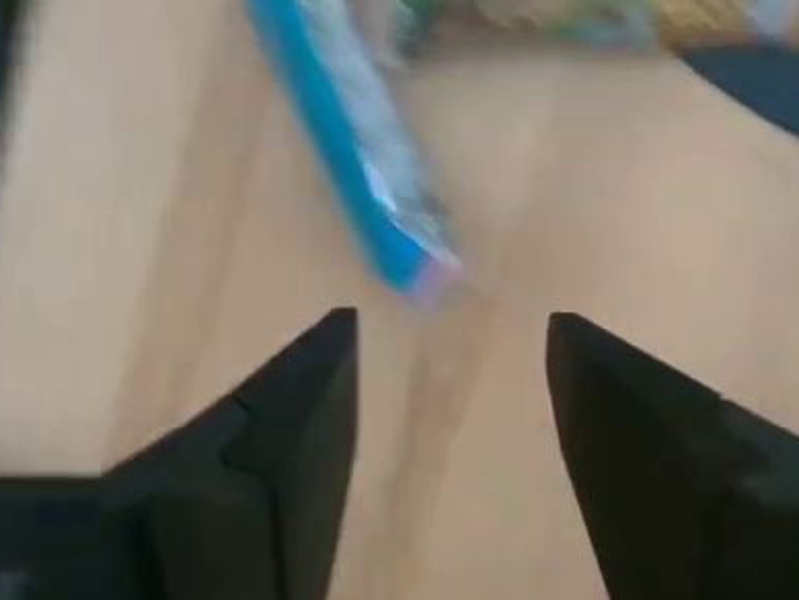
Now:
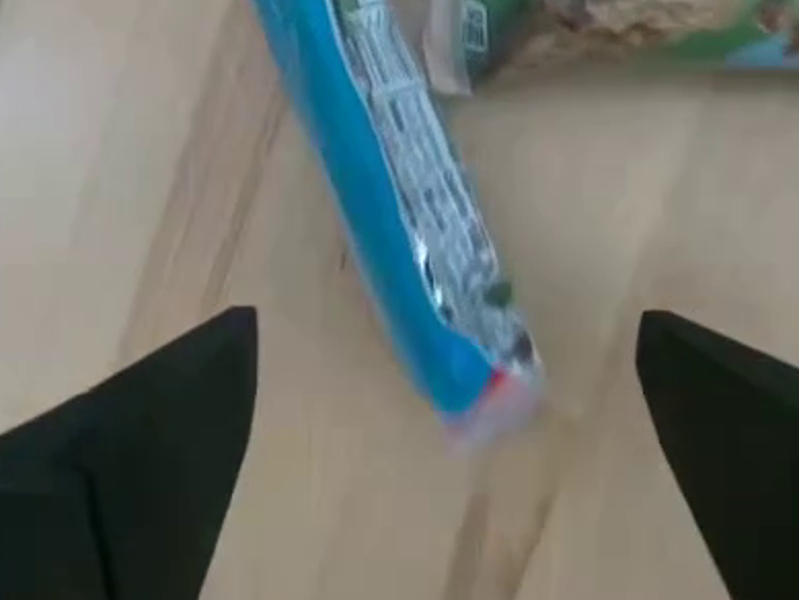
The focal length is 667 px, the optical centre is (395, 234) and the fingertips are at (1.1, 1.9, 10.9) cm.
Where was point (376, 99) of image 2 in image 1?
[336, 70]
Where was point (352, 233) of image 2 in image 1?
[325, 166]
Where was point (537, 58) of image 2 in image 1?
[443, 34]
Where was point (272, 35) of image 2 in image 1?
[259, 29]
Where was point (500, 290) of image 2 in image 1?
[430, 203]
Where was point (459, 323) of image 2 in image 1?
[403, 223]
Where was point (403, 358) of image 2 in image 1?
[365, 252]
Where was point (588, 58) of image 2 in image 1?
[480, 36]
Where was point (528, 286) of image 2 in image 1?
[450, 202]
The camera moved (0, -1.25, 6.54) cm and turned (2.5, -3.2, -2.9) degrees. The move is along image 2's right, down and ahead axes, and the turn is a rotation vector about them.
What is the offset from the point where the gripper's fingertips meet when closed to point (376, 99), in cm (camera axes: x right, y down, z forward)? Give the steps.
Match in image 1: (336, 70)
Lens distortion: small
Corrected for the turn = (336, 70) rotated by (-2.5, 3.2, 2.9) degrees = (381, 99)
Disparity in x = 381 - 376 = 5 px, too small to triangulate
Depth by eye ≈ 14.0 cm
Right of the camera = (x - centre x) * depth / focal length = (376 - 395) * 14.0 / 667 = -0.4 cm
Down from the camera = (y - centre y) * depth / focal length = (99 - 234) * 14.0 / 667 = -2.8 cm
Offset = (right, down, depth) - fingertips = (-0.4, -2.8, 14.0) - (1.1, 1.9, 10.9) = (-1.5, -4.7, 3.1) cm
Between the fingers? no
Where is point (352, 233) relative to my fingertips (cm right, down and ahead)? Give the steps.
Match in image 1: (325, 166)
Lens distortion: small
Corrected for the turn = (325, 166) rotated by (-2.5, 3.2, 2.9) degrees = (365, 193)
Disparity in y = 193 - 233 = -40 px
Pixels from centre = 193 - 234 = -41 px
Depth = (focal length * move down - pixels from centre * move ahead) / disparity = (667 * (-1.25) - (-41) * 6.54) / (-40) = (-833.75 - (-268.14)) / (-40) = -565.61 / (-40) = 14.1 cm
Right of the camera = (x - centre x) * depth / focal length = (352 - 395) * 14.1 / 667 = -0.9 cm
Down from the camera = (y - centre y) * depth / focal length = (233 - 234) * 14.1 / 667 = 0.0 cm
Offset = (right, down, depth) - fingertips = (-0.9, 0.0, 14.1) - (1.1, 1.9, 10.9) = (-2.0, -1.9, 3.2) cm
Between the fingers? no
